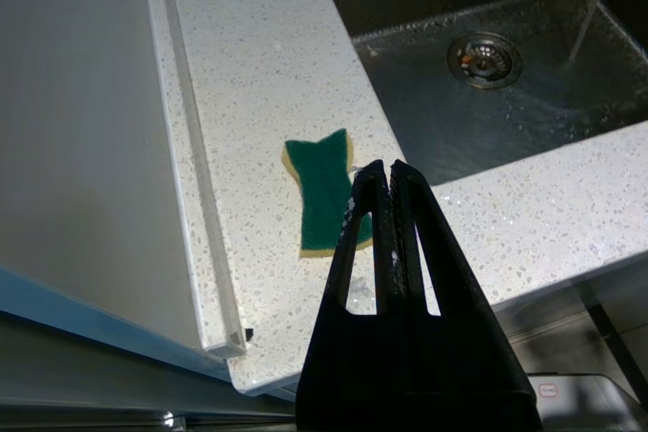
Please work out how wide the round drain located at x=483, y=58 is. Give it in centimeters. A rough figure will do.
12 cm wide.
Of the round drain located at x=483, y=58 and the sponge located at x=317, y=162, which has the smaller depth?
Pretty sure it's the sponge.
